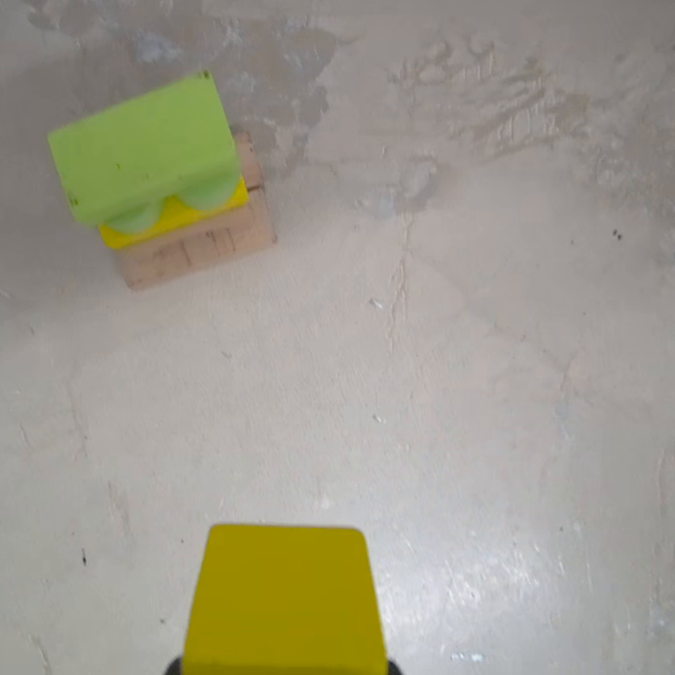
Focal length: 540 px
Toward which side of the frame must the yellow wooden block at <284, 639> be moved to get to the lime green bar? Say left or right. Left
relative to the lime green bar, is the yellow wooden block at <284, 639> down or up in the photo Down
depth check: moving the yellow wooden block at <284, 639> to the lime green bar, does it go closer to the camera or farther from it? Farther
